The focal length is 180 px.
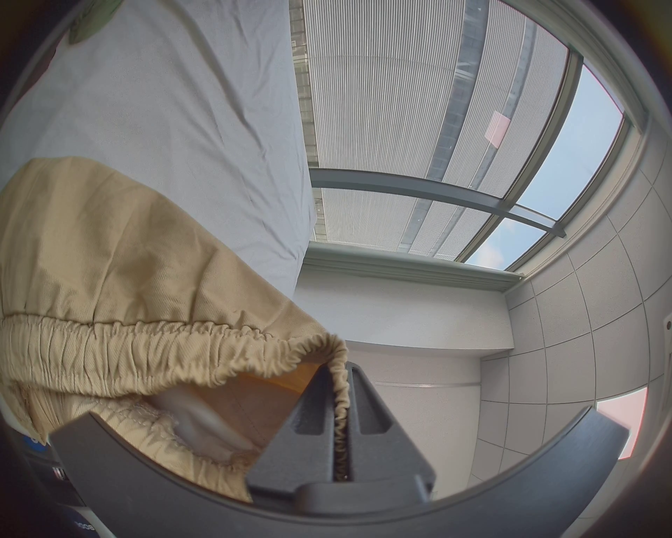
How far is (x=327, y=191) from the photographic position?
53.05 inches

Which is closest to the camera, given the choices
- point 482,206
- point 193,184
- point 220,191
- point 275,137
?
point 193,184

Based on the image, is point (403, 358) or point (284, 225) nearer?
point (284, 225)

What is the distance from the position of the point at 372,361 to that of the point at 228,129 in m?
2.65

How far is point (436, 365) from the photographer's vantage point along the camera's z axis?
221.8cm

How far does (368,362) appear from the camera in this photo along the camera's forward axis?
228.8 centimetres

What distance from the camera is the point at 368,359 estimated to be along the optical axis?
230.3 centimetres

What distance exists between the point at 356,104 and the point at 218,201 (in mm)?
1010

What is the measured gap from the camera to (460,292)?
2005 mm

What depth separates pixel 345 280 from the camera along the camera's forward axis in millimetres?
2104

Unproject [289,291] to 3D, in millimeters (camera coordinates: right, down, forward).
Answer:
(-285, 137, 1109)

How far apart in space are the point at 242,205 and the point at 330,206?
1034 mm

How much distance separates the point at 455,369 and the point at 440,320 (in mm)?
1105

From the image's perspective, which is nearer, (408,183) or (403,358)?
(408,183)

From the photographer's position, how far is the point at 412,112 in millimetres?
831

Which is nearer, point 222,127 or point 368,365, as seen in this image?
point 222,127

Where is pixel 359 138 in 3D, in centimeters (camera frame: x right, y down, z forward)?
(16.0, -87.5, 105.4)

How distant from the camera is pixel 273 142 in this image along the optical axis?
62.7 cm

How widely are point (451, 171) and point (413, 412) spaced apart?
2788 millimetres

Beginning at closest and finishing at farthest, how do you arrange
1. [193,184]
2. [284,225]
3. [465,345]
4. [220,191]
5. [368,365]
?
[193,184]
[220,191]
[284,225]
[465,345]
[368,365]

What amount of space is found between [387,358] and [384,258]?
1465mm

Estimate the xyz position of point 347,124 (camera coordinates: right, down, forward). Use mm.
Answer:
(75, -930, 976)

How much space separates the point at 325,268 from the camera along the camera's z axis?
2.04 meters
